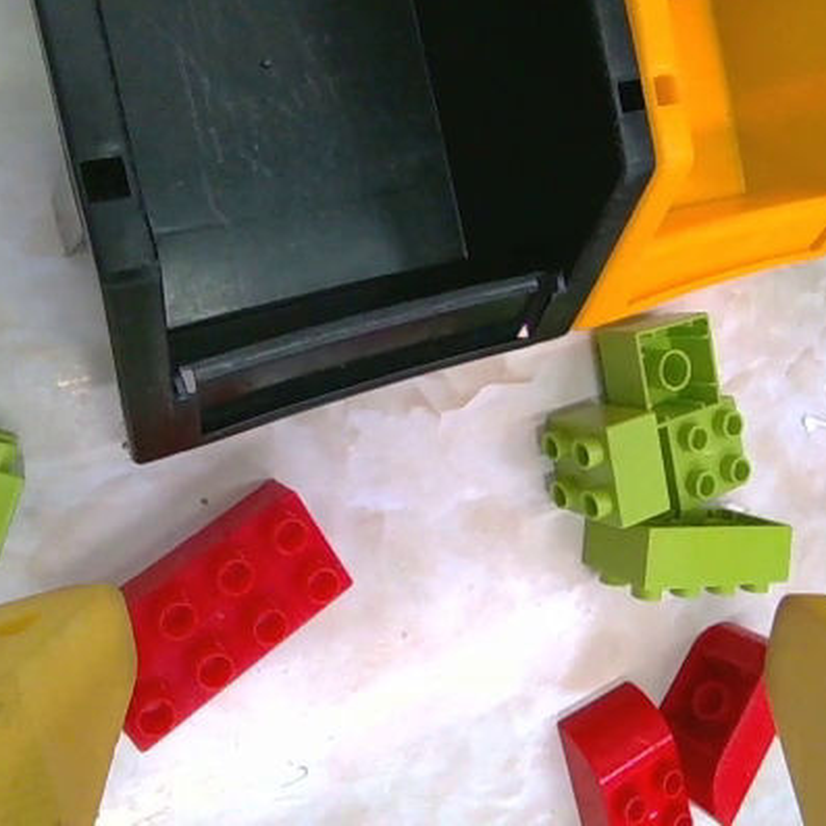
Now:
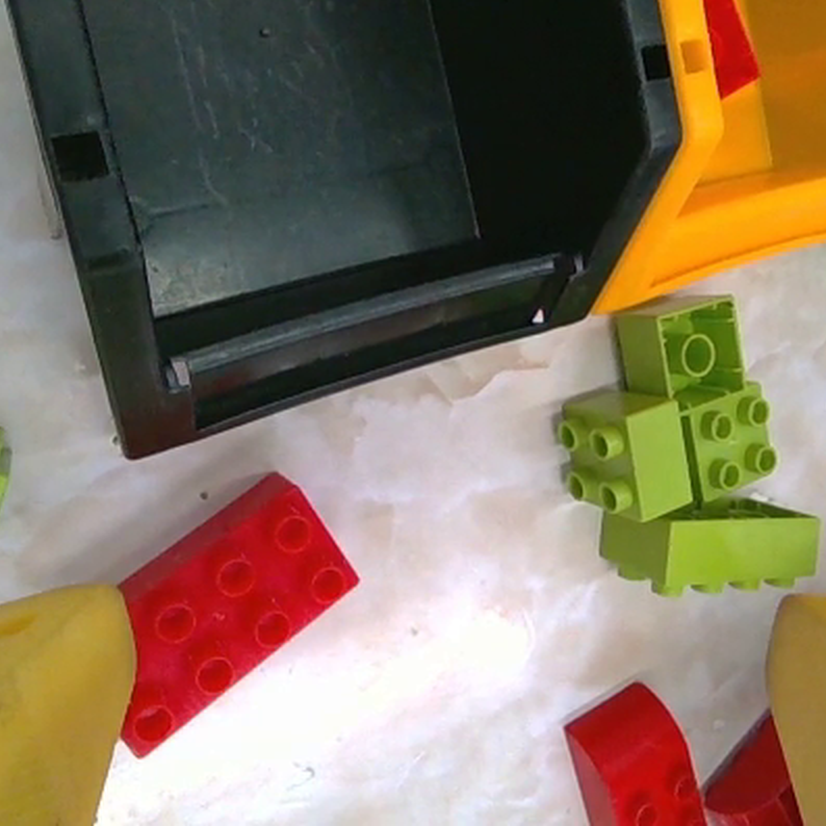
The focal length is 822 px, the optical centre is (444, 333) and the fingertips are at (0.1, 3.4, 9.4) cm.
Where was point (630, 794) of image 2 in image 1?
[618, 789]
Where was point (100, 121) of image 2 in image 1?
[123, 147]
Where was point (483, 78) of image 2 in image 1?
[471, 107]
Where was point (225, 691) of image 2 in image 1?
[225, 687]
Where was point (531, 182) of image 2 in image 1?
[516, 205]
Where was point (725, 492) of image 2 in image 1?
[701, 501]
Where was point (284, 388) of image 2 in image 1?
[283, 397]
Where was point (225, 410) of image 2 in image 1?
[229, 418]
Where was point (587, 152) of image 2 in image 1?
[568, 178]
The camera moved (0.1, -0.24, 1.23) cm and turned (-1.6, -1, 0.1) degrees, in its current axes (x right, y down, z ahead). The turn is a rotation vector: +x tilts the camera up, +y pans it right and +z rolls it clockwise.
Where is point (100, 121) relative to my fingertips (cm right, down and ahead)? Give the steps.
In image 1: (123, 147)
Lens distortion: small
With the camera's turn undone = (123, 147) rotated by (1.6, 1, -0.1) degrees = (137, 125)
Shift in x = 137 - 100 = 37 px
Pixels from centre = 137 - 444 = -307 px
Depth = (focal length * move right - pixels from centre * move ahead) / shift = (822 * 0.1 - (-307) * 1.23) / 37 = (82.2 - (-377.61)) / 37 = 459.81 / 37 = 12.4 cm
Right of the camera = (x - centre x) * depth / focal length = (100 - 444) * 12.4 / 822 = -5.2 cm
Down from the camera = (y - centre y) * depth / focal length = (121 - 333) * 12.4 / 822 = -3.2 cm
Offset = (right, down, depth) - fingertips = (-5.2, -3.2, 12.4) - (0.1, 3.4, 9.4) = (-5.3, -6.6, 3.0) cm
Would the fingertips close on that exact spot? no
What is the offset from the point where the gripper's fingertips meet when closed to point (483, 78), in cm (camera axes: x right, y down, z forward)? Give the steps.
In image 1: (471, 107)
Lens distortion: small
With the camera's turn undone = (471, 107) rotated by (1.6, 1, -0.1) degrees = (485, 82)
Shift in y = 82 - 78 = 4 px, too small to triangulate
Estimated depth ≈ 21.5 cm
Right of the camera = (x - centre x) * depth / focal length = (483 - 444) * 21.5 / 822 = 1.0 cm
Down from the camera = (y - centre y) * depth / focal length = (78 - 333) * 21.5 / 822 = -6.7 cm
Offset = (right, down, depth) - fingertips = (1.0, -6.7, 21.5) - (0.1, 3.4, 9.4) = (0.9, -10.1, 12.1) cm
Would the fingertips close on that exact spot? no
